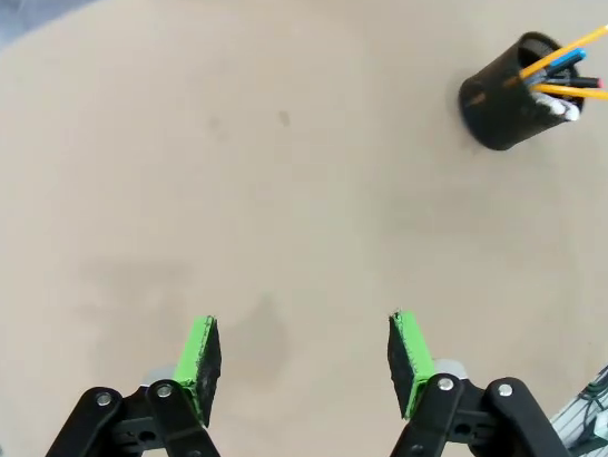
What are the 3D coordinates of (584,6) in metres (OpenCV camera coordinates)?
(0.421, -0.327, 0.429)

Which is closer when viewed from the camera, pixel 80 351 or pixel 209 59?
pixel 80 351

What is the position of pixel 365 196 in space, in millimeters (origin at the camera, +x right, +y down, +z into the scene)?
(52, -26, 334)

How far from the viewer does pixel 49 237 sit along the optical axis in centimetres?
28.4

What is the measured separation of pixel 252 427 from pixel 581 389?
1.235 feet

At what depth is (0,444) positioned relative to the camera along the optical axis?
0.257 meters

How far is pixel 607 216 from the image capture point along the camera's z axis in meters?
0.391

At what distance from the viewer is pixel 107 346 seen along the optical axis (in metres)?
0.287

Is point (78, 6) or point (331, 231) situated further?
point (78, 6)

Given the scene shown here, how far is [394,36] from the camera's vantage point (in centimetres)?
35.6

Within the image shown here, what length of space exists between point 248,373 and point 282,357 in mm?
30

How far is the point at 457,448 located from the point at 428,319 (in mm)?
142

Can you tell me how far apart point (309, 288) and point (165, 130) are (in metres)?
0.173

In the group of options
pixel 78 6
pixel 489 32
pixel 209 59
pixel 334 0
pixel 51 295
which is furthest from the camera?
pixel 78 6

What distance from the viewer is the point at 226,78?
1.057 feet

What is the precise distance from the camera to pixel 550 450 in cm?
7.0

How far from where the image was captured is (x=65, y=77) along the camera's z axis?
29.5cm
